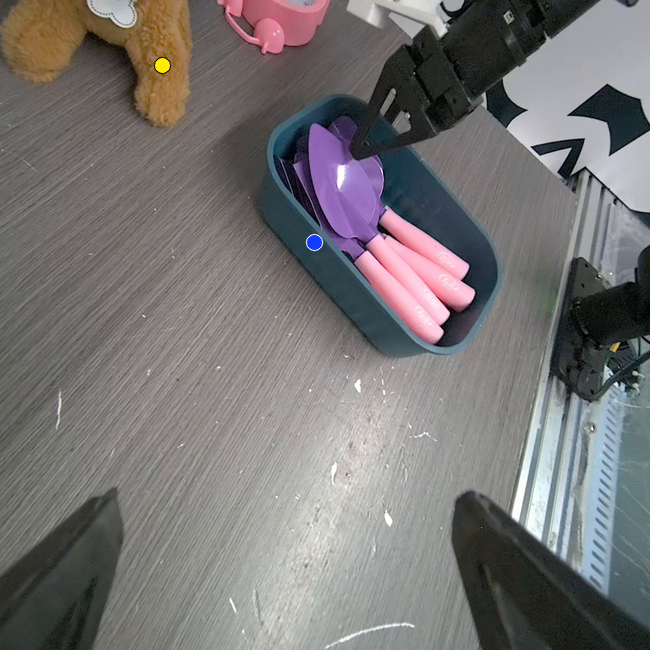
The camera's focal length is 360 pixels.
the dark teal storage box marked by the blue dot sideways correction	0.030 metres to the right
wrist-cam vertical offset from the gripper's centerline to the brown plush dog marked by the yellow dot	0.126 metres up
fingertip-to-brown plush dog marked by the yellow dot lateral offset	0.105 metres to the left
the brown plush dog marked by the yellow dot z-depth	0.323 metres
